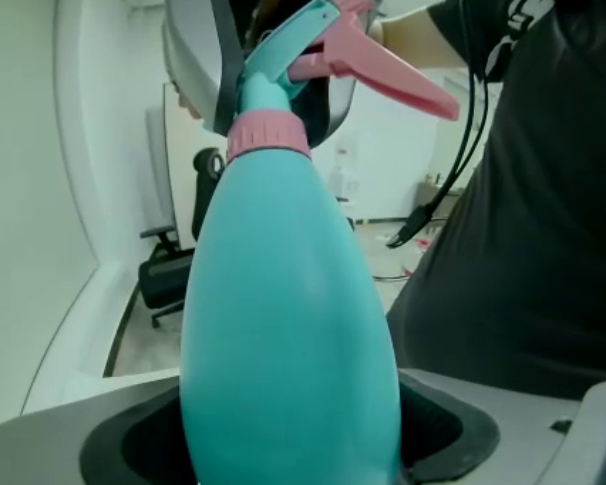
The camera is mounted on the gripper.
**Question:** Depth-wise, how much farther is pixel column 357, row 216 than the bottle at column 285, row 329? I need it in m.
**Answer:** 3.00 m

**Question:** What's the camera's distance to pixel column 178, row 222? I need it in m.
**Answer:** 1.88 m

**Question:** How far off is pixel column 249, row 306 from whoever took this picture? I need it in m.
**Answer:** 0.06 m

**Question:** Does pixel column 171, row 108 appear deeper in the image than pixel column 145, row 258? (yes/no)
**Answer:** no

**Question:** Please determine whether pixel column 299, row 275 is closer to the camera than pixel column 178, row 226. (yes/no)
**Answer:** yes

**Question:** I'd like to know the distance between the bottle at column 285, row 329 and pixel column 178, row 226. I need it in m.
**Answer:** 2.18 m

